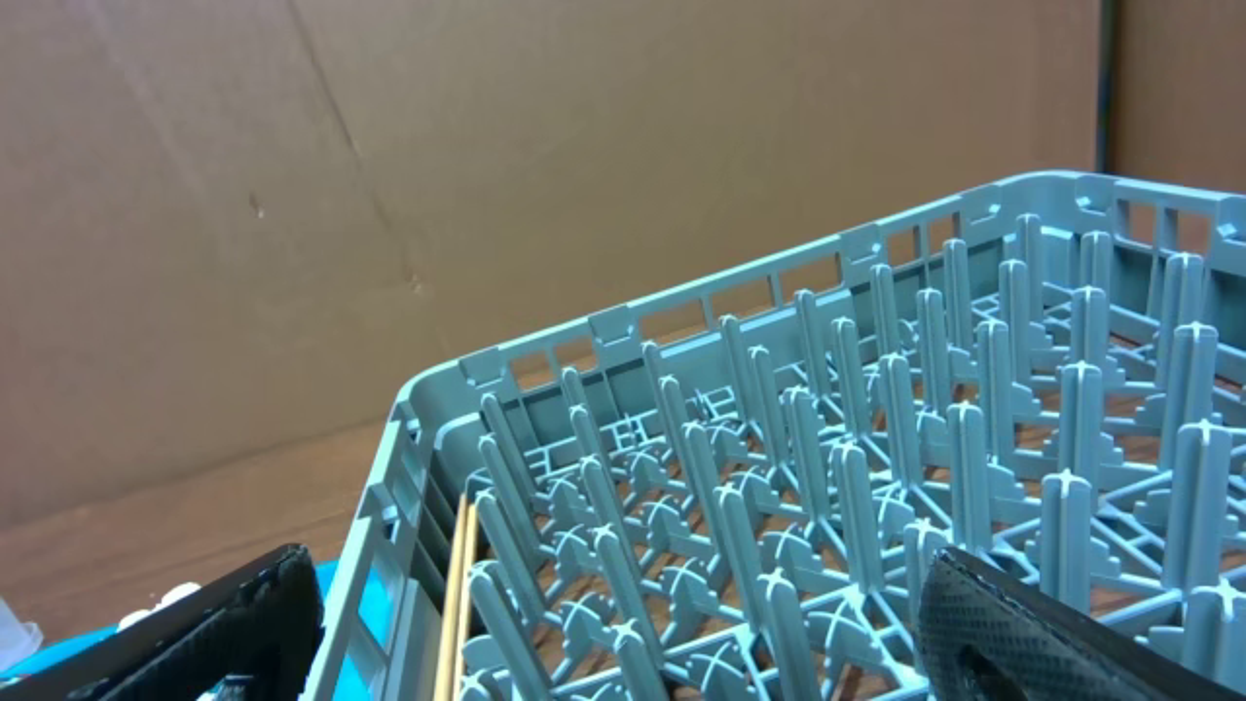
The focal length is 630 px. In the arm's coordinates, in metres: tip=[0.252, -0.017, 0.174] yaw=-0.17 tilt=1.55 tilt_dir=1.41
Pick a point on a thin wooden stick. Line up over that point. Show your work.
Thin wooden stick: at (470, 548)
Where the gripper would land: below the image
Error right in the image ≈ -0.131 m
Error up in the image ≈ 0.199 m
Image right, in the arm's axes = (cos(yaw), sin(yaw)) = (cos(-0.17), sin(-0.17)) = (0.986, -0.169)
Image up, in the arm's axes = (-sin(yaw), cos(yaw)) = (0.169, 0.986)
Move = error right × image right + error up × image up = -0.131 × (0.986, -0.169) + 0.199 × (0.169, 0.986) = (-0.096, 0.218) m
New position = tip + move = (0.252, -0.017) + (-0.096, 0.218) = (0.156, 0.201) m
Distance to move = √((-0.096)² + 0.218²) = 0.238 m
Lined up before moving (within 0.02 m)? 0.238 ≥ 0.02, so no
